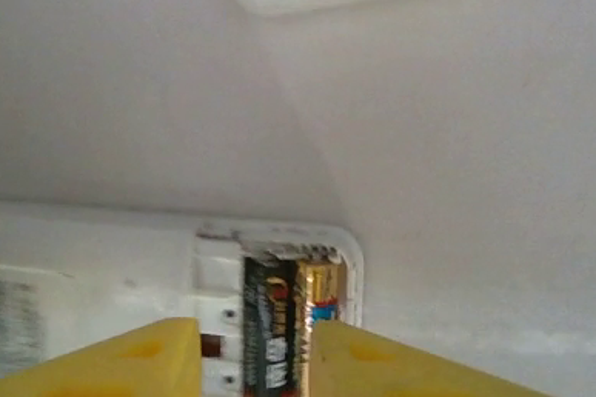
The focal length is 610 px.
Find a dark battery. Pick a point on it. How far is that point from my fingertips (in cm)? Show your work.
Where the fingertips would meet: pixel (256, 348), depth ≈ 9.4 cm
Dark battery: pixel (270, 277), depth ≈ 13.3 cm
Ahead = object depth − fingertip depth = 13.3 − 9.4 = 3.9 cm
Right of the fingertips ≈ 0.4 cm
Down from the fingertips ≈ -0.2 cm
Straight-line distance = √(ahead² + right² + down²) = √(3.9² + 0.4² + (-0.2)²) = 3.9 cm
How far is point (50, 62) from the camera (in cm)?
15.3
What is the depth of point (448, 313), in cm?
13.8
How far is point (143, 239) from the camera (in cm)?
13.8
